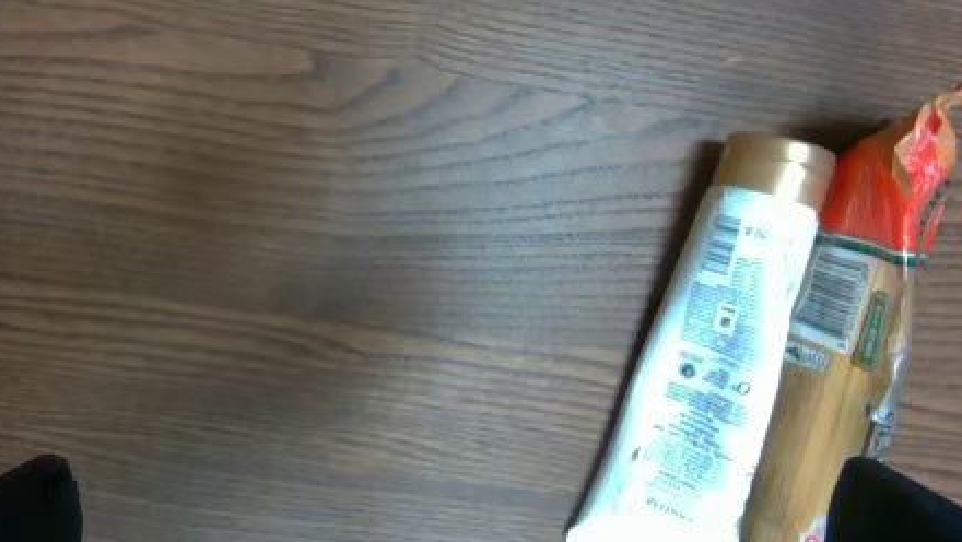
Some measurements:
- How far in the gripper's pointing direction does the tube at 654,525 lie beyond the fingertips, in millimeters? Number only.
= 168
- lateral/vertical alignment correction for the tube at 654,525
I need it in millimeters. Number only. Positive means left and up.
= [-99, -188]
